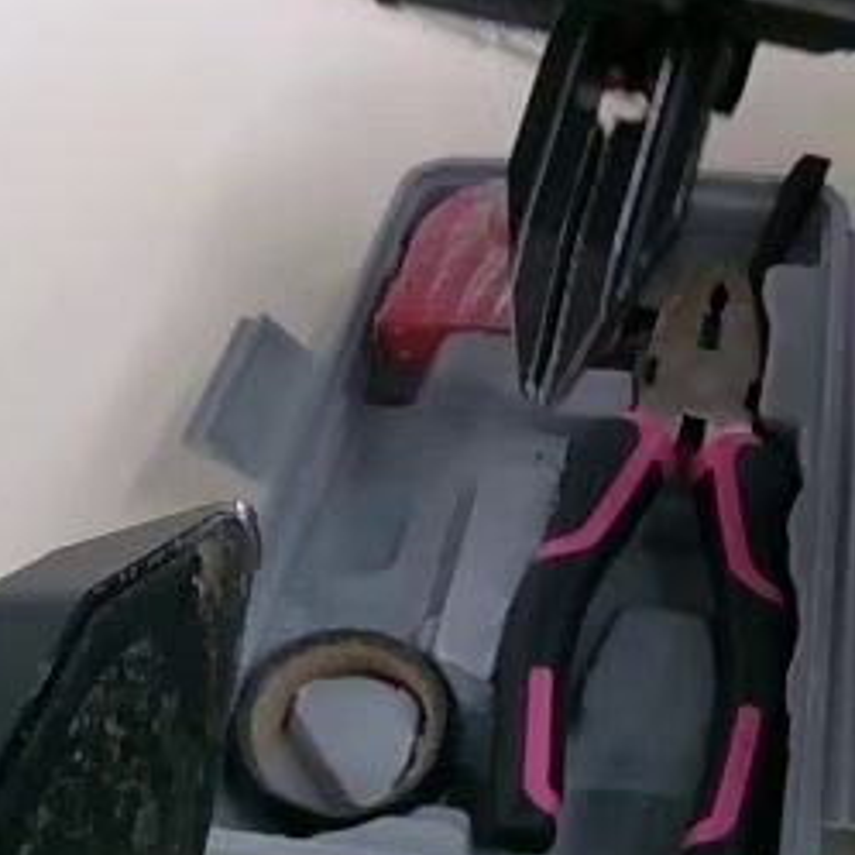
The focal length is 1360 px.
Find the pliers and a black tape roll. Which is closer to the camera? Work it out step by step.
Pliers: at (691, 420), depth ≈ 29.3 cm
Black tape roll: at (338, 654), depth ≈ 25.2 cm
Depths: 25.2 < 29.3
Closer: black tape roll
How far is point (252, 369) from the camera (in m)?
0.30
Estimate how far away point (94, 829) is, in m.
0.07
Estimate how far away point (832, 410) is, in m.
0.28
